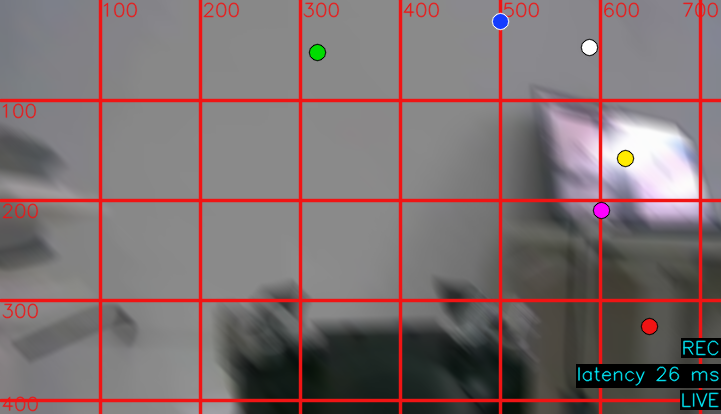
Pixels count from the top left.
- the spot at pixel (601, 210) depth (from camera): 60.1 centimeters.
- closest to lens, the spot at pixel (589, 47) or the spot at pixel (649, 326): The spot at pixel (649, 326).
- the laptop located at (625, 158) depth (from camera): 65.9 centimeters.
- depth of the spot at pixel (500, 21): 66.8 centimeters.
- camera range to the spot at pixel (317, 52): 58.4 centimeters.
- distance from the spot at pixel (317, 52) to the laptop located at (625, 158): 57.0 centimeters.
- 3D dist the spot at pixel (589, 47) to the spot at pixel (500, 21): 20.2 centimeters.
